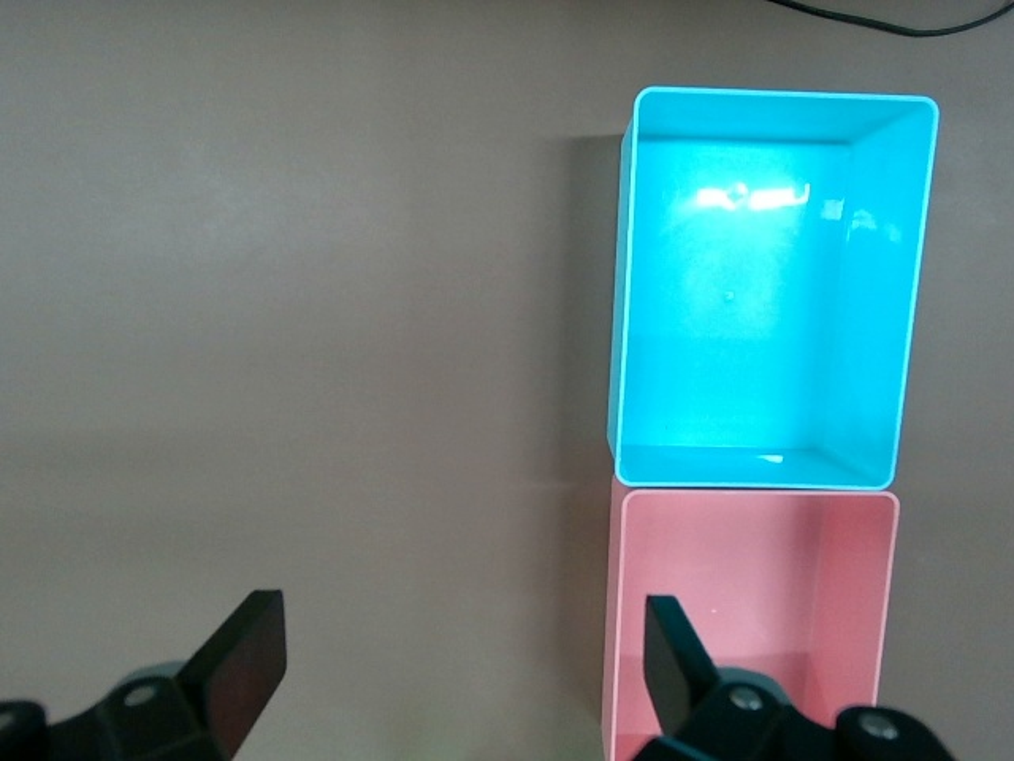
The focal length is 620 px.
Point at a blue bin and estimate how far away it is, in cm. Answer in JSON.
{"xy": [772, 206], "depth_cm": 58.2}
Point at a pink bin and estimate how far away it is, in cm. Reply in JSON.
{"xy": [780, 574], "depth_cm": 63.3}
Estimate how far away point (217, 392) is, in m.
0.599
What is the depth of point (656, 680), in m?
0.136
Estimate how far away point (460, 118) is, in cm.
56.7
